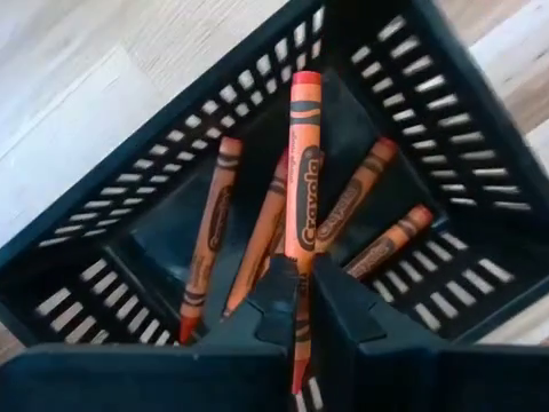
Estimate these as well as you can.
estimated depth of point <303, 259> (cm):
9.9
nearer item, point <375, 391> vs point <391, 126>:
point <375, 391>
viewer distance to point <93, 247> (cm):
15.2
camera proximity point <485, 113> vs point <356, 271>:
point <485, 113>
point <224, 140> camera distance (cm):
14.5
